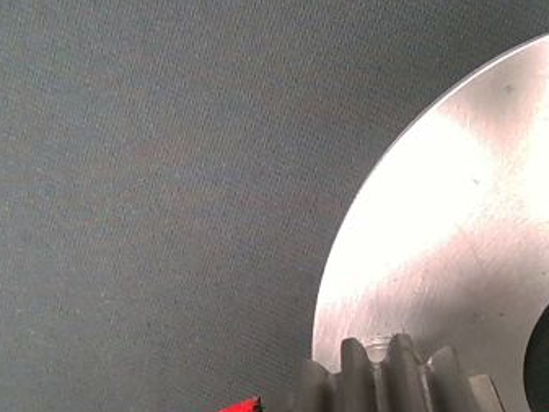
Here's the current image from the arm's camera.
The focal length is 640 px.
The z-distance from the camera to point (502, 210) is 121mm.
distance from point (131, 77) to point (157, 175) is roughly 20mm
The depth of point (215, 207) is 140mm.
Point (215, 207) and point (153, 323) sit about 32mm from each other.
